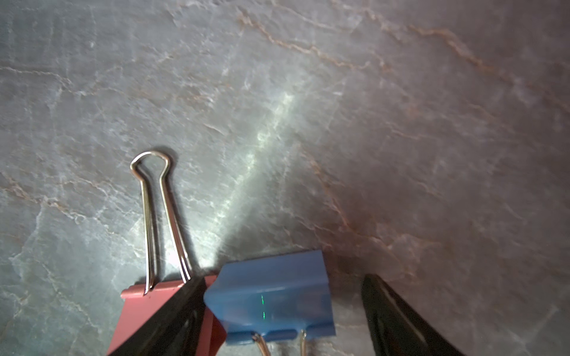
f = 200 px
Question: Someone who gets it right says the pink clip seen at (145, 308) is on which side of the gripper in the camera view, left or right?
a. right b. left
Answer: b

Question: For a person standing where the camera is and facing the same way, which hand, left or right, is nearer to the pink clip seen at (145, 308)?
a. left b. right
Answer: a

